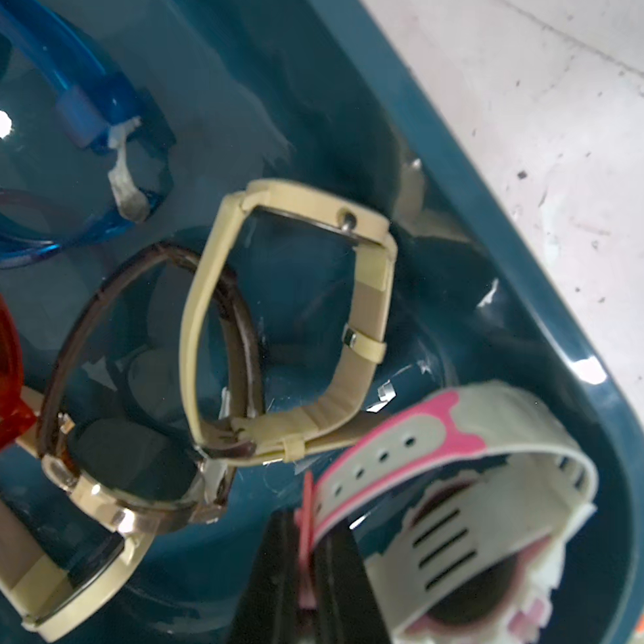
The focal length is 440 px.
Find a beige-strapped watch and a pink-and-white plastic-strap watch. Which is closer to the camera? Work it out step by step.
Beige-strapped watch: at (316, 428), depth ≈ 11.2 cm
Pink-and-white plastic-strap watch: at (513, 510), depth ≈ 8.3 cm
Comparison: 8.3 < 11.2
Closer to the camera: pink-and-white plastic-strap watch
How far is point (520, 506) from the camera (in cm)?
8.3
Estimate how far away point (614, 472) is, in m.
0.078
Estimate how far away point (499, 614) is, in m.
0.077
